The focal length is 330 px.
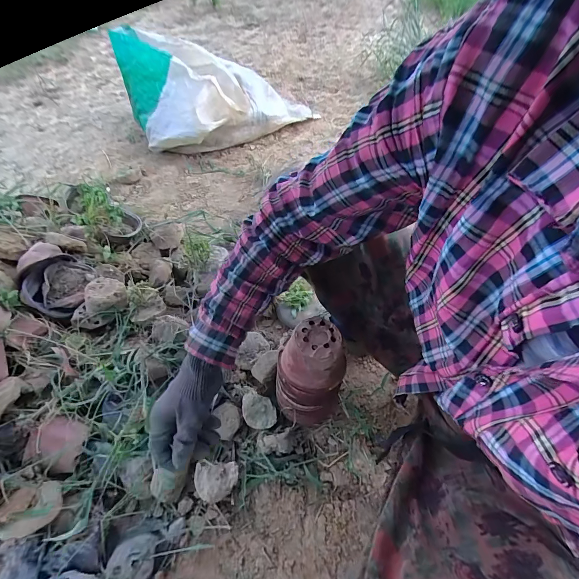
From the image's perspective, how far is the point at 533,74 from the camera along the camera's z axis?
0.530ft

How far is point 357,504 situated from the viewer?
1.744 ft

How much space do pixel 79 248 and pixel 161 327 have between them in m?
0.287

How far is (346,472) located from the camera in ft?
1.805

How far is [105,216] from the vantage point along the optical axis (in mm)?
764

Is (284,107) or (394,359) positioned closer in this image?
(394,359)

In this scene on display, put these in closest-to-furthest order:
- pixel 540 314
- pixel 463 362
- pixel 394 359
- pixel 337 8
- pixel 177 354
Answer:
pixel 540 314 < pixel 463 362 < pixel 394 359 < pixel 177 354 < pixel 337 8

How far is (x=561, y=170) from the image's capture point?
0.154 meters

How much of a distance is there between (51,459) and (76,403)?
8.4 cm

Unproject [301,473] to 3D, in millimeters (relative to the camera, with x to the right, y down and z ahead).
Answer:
(20, 309, 545)

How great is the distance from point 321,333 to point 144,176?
92.0 centimetres

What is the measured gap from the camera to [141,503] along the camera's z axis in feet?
1.699

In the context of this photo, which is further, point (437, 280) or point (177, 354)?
point (177, 354)

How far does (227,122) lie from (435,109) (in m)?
0.985

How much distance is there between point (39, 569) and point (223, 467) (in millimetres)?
248

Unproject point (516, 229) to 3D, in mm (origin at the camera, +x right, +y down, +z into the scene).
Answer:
(143, -38, 206)

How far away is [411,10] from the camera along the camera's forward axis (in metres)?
1.245

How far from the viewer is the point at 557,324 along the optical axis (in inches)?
7.16

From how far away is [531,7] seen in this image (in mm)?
154

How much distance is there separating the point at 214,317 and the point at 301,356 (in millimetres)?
158

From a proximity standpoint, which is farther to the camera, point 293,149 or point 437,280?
point 293,149

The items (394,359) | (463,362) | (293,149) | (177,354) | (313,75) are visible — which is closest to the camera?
(463,362)

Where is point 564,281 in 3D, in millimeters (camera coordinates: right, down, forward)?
(150, -4, 178)
